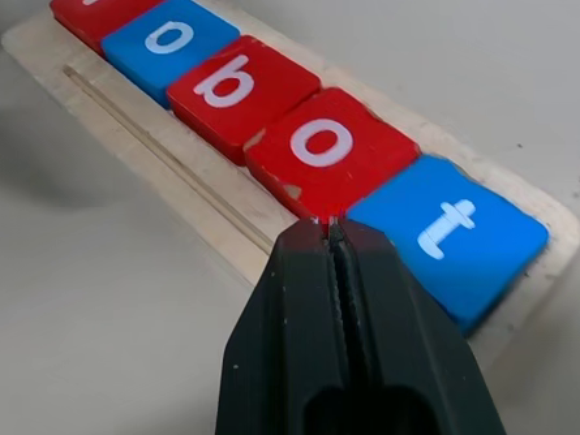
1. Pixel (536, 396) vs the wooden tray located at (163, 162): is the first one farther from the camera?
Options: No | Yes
No
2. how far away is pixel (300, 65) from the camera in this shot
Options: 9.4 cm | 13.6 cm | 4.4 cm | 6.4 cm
13.6 cm
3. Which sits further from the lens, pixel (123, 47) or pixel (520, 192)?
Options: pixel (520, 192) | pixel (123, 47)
pixel (123, 47)
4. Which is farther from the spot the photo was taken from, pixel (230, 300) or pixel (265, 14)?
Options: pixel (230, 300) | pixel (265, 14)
pixel (265, 14)
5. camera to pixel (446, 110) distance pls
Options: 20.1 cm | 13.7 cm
13.7 cm
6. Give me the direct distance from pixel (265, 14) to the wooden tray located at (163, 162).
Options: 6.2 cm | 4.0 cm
6.2 cm
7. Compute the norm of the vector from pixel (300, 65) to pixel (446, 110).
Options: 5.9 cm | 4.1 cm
4.1 cm
